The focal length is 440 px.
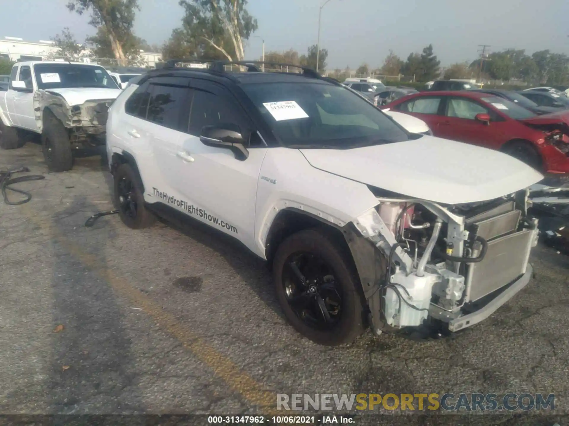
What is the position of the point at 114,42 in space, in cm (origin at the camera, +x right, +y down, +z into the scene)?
(-1516, -1527, 3959)

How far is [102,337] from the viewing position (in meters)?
3.24

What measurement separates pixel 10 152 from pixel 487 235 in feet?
36.8

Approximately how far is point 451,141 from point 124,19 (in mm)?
41439

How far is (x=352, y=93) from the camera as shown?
4.43 meters

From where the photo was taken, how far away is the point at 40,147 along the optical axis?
11.4 metres

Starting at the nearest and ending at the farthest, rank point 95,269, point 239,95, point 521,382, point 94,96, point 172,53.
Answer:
1. point 521,382
2. point 239,95
3. point 95,269
4. point 94,96
5. point 172,53

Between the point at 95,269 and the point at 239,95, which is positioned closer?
the point at 239,95

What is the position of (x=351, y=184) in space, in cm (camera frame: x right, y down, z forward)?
(41, -18, 271)

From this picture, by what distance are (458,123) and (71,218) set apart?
270 inches

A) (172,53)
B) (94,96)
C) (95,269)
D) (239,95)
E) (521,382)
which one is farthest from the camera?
(172,53)

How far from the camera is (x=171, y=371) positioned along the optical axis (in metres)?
2.88

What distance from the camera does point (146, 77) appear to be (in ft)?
16.2

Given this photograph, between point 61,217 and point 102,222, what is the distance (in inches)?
25.6

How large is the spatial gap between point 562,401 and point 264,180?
2.31 metres

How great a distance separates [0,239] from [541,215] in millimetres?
6013

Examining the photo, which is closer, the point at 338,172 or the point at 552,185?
the point at 338,172

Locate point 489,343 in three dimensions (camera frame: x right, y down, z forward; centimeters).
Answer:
(148, 94, 319)

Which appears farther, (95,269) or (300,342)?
(95,269)

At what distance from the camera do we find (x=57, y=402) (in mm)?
2602

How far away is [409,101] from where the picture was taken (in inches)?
369

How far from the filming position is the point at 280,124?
3.35 meters

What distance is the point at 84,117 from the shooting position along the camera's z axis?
7762mm
